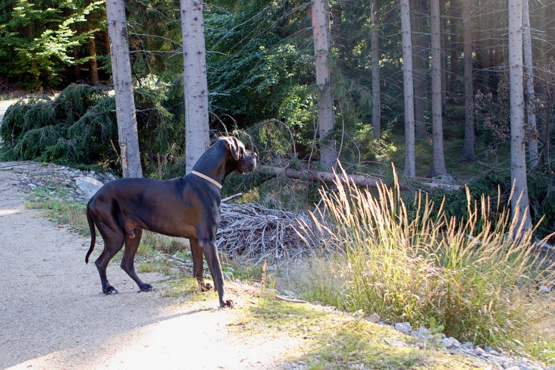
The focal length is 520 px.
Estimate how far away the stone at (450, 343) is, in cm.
460.2
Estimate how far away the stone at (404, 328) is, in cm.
494.9
